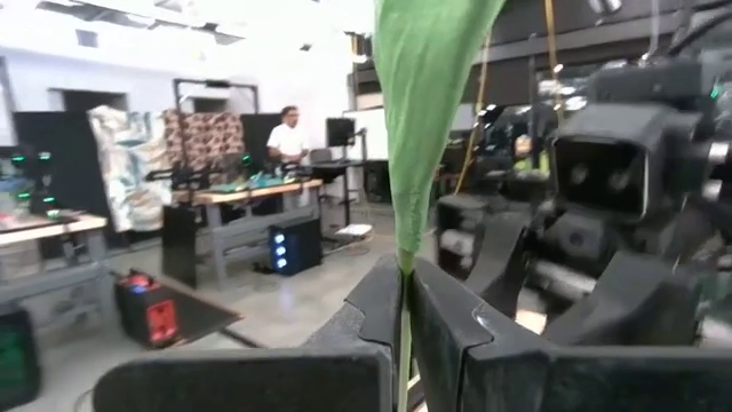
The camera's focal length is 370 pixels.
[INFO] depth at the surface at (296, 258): 350 cm
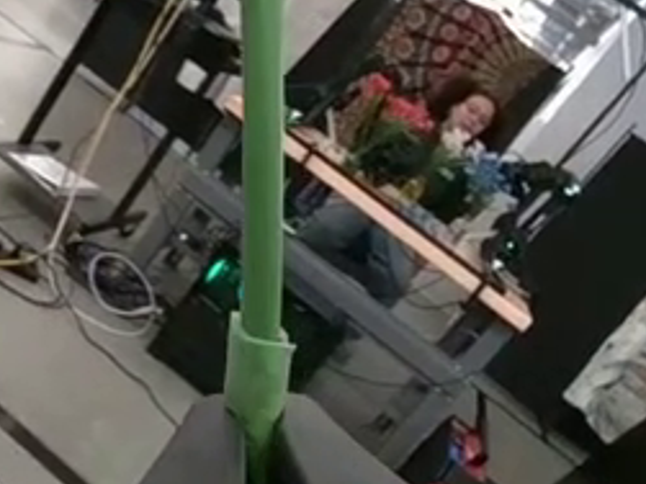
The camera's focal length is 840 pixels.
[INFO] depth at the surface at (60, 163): 326 cm
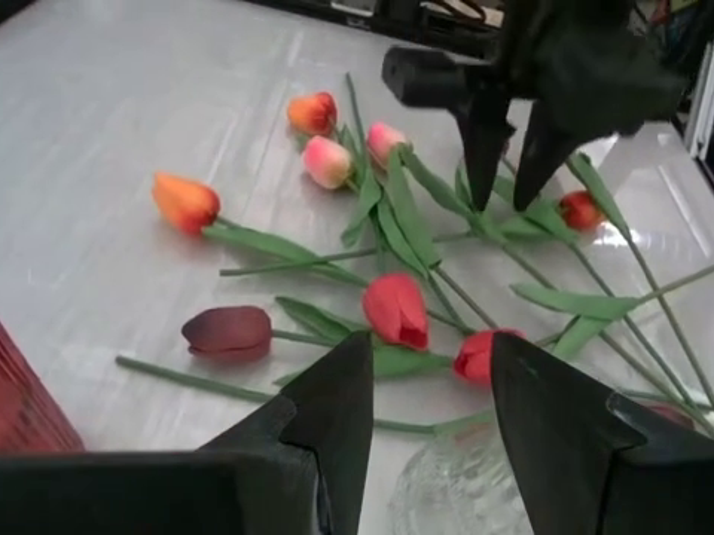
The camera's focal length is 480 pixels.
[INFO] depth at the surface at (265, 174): 39 cm
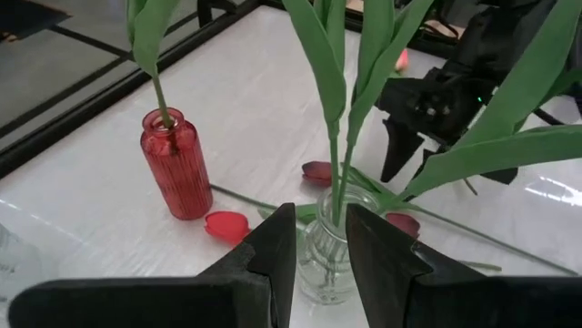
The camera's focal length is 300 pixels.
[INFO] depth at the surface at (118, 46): 205 cm
